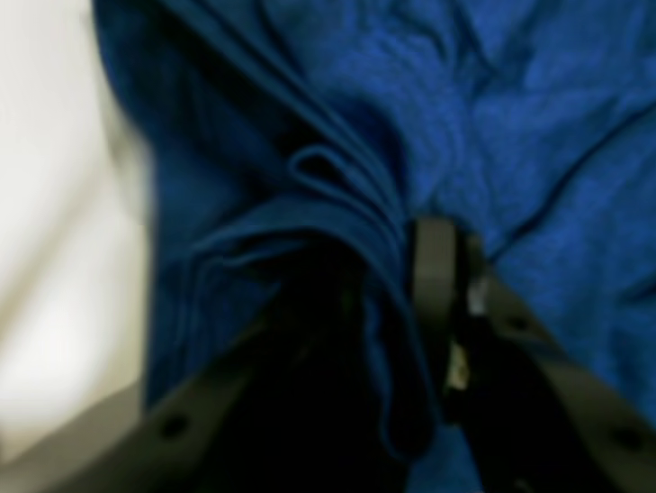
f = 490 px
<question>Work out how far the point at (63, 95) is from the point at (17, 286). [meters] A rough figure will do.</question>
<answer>0.04</answer>
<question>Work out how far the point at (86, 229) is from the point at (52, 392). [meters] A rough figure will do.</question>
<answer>0.04</answer>
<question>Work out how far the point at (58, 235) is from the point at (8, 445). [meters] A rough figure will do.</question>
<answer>0.05</answer>
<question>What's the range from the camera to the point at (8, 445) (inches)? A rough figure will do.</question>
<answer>5</answer>
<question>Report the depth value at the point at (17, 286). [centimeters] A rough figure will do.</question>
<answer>11</answer>
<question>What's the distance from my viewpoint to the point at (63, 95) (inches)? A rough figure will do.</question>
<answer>5</answer>
